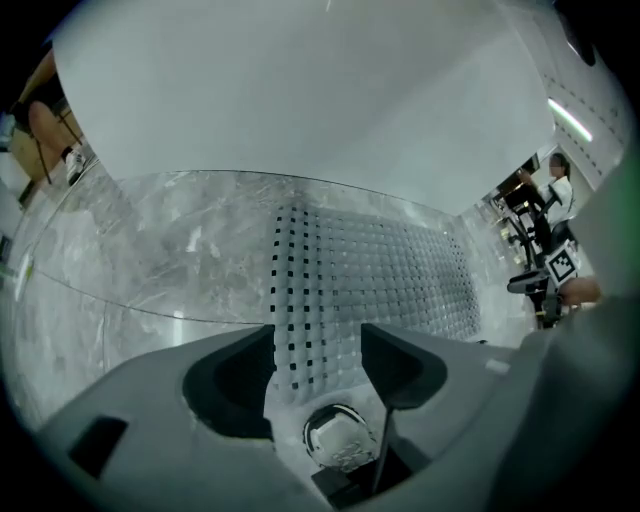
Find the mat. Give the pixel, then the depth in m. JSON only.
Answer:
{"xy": [371, 270], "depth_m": 0.305}

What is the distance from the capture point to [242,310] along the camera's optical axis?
240 mm

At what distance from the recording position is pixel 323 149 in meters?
0.31

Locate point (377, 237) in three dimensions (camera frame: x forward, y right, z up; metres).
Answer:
(0.345, 0.144, 0.035)

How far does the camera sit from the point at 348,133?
0.27 m

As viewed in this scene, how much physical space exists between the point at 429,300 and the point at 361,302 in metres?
0.20

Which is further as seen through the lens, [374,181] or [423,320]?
[374,181]

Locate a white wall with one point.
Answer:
[300,90]

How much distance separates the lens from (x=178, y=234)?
0.25m

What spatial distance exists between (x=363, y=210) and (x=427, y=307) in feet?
0.96

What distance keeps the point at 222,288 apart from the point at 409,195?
1.918ft

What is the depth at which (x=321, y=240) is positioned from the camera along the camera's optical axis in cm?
30.7

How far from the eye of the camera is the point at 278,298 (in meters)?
0.26

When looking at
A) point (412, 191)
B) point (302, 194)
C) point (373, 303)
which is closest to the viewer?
point (373, 303)

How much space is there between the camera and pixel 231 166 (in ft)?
1.07

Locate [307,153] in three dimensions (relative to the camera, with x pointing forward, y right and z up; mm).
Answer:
(319, -23, 234)

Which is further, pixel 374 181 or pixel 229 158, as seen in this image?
pixel 374 181

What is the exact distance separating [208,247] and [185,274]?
0.230 ft

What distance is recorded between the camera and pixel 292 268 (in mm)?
280
